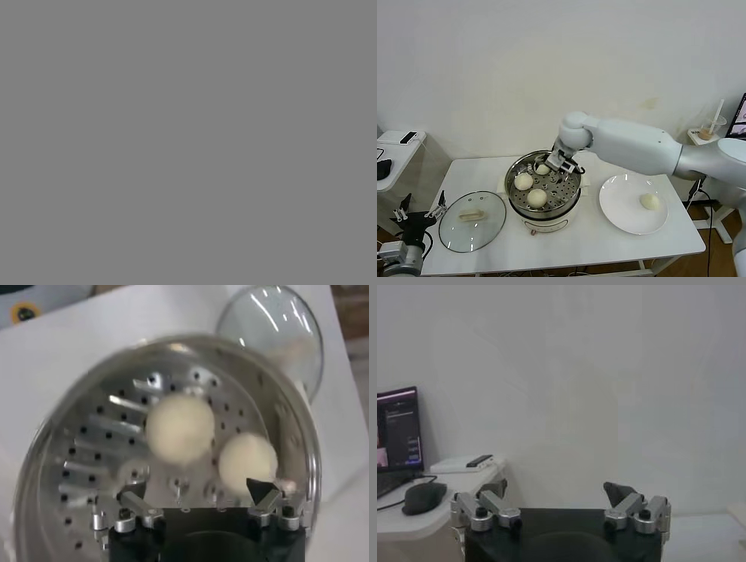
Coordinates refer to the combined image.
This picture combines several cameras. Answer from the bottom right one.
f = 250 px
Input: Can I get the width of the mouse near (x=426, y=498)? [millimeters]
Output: approximately 79 millimeters
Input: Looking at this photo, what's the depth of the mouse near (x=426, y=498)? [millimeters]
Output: approximately 448 millimeters
